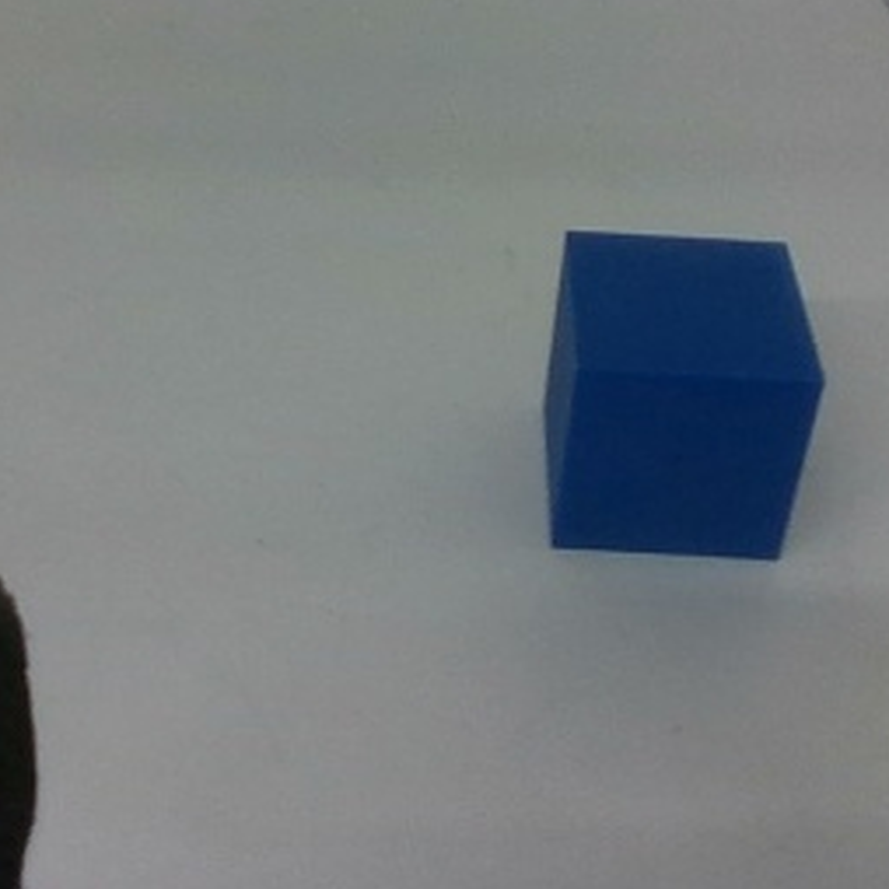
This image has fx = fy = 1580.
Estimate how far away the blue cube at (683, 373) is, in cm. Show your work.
Physical size ≈ 6.6 cm
Endpoints: (674, 550), (691, 239)
Size in the image = √((691 − 674)² + (550 − 239)²) = 311 px
Distance from the camera = focal length × physical size / size in the image = 1580 × 6.6 / 311 = 33.5 cm
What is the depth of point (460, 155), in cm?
47.0
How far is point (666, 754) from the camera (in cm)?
29.0
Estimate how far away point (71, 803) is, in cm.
27.5
